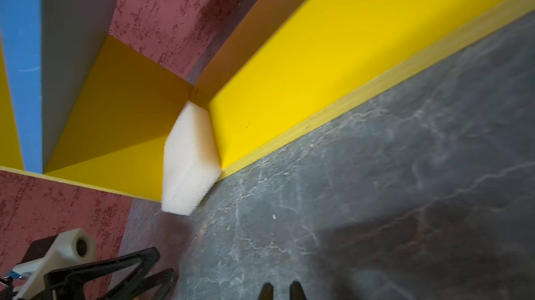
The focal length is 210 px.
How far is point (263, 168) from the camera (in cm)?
17.4
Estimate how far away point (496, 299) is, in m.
0.067
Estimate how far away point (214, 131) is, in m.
0.233
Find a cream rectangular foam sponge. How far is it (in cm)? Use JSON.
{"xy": [191, 160], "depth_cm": 18.9}
